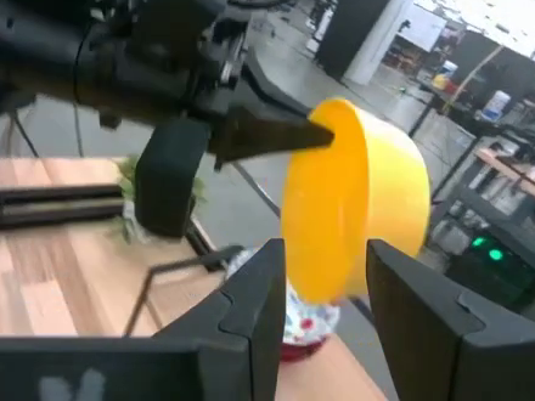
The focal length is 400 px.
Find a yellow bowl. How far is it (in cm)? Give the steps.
Position in the image: (366, 157)
Edges: (355, 107), (355, 294)
Span in pixels = 294 - 107 = 187 px
True span ~ 10.6 cm
Depth = focal length * true span / span in pixels = 400 * 10.6 / 187 = 22.7 cm
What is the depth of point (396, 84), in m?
5.277
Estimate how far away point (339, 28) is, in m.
5.924
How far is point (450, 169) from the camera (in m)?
3.255
